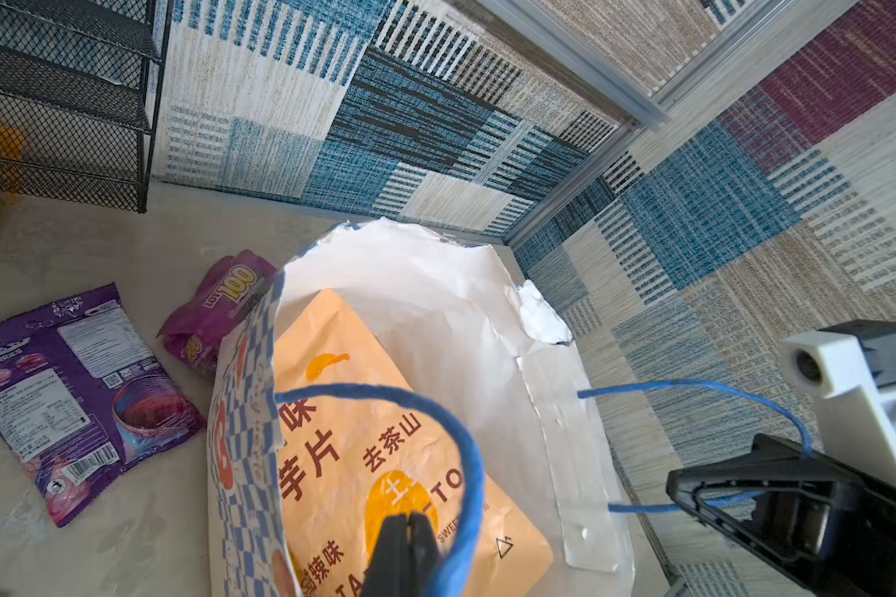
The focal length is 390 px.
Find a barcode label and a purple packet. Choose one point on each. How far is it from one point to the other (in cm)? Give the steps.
Barcode label: at (103, 457), depth ≈ 33.5 cm
Purple packet: at (60, 374), depth ≈ 34.4 cm
Gap across the image ≈ 7.9 cm
Depth gap = 34.4 - 33.5 = 0.9 cm
Total distance = sqrt(gap across the image^2 + depth gap^2) = sqrt(7.9^2 + 0.9^2) = 8.0 cm
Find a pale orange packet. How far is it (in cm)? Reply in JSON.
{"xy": [367, 457], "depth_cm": 28.5}
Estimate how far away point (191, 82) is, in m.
0.460
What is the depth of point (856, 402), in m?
0.220
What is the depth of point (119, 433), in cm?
34.7
